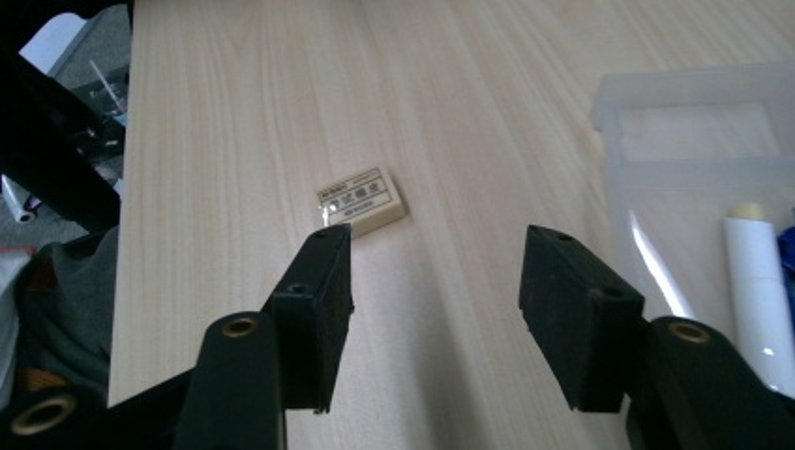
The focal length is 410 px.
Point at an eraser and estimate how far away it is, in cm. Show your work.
Position in the image: (360, 199)
Opposite edges: (323, 220), (396, 189)
Apparent span = √((396 - 323)² + (220 - 189)²) = 79 px
True span ≈ 3.2 cm
Depth = focal length × true span / apparent span = 410 × 3.2 / 79 = 16.6 cm
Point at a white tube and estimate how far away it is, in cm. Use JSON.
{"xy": [756, 300], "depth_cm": 12.9}
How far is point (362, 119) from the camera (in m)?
0.20
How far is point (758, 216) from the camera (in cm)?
14.5
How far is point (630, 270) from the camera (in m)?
0.15
